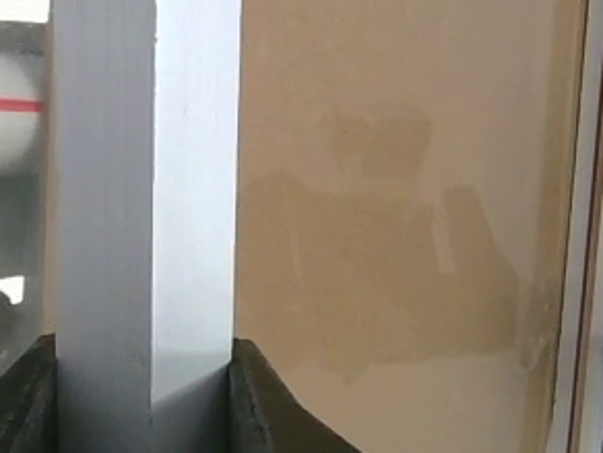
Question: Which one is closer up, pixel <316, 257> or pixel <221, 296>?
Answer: Pixel <221, 296> is closer to the camera.

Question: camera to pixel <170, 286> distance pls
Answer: Its depth is about 11.5 cm.

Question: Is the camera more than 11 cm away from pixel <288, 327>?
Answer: Yep

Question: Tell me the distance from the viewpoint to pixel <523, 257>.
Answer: 35.8 cm.

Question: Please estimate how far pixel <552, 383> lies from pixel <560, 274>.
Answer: approx 5.3 cm

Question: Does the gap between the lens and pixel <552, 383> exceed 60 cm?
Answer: Nope

